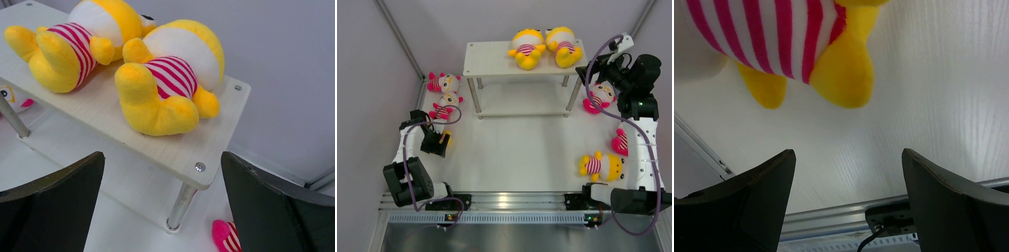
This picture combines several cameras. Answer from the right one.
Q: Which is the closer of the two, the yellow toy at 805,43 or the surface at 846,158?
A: the yellow toy at 805,43
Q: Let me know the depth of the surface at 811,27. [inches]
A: 3.7 inches
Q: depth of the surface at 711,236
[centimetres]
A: 6.3 centimetres
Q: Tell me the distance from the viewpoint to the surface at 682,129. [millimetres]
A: 218 millimetres
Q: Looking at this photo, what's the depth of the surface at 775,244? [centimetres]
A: 11.3 centimetres
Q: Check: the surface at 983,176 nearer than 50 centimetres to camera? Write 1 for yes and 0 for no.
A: 1
